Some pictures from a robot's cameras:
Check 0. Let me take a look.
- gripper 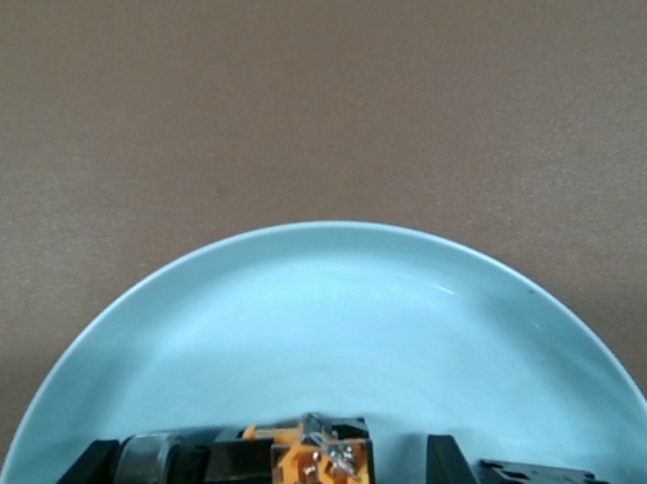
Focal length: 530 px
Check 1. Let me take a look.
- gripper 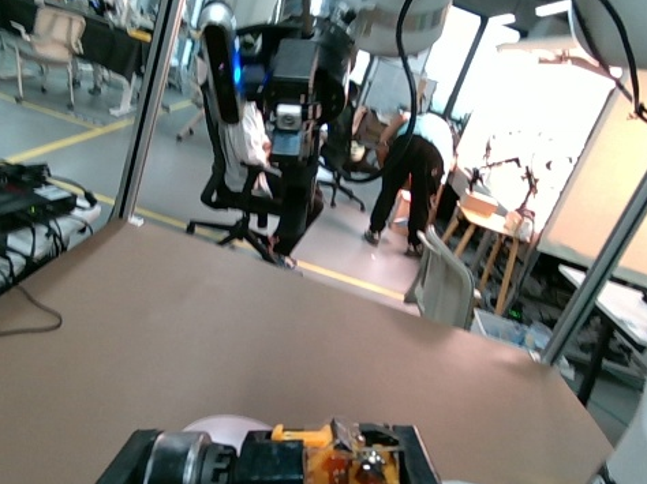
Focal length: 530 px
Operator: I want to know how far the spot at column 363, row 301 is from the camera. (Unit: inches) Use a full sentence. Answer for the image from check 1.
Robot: The camera is separated from the spot at column 363, row 301 by 54.6 in.
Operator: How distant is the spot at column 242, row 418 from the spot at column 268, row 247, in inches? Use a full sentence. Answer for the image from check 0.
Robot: The vector from the spot at column 268, row 247 to the spot at column 242, row 418 has a length of 2.0 in.
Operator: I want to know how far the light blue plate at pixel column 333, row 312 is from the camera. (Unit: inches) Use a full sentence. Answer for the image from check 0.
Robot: The camera is separated from the light blue plate at pixel column 333, row 312 by 6.2 in.
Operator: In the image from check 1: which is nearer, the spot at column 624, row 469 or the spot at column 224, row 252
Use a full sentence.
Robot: Of the spot at column 624, row 469 and the spot at column 224, row 252, the camera is closer to the spot at column 624, row 469.
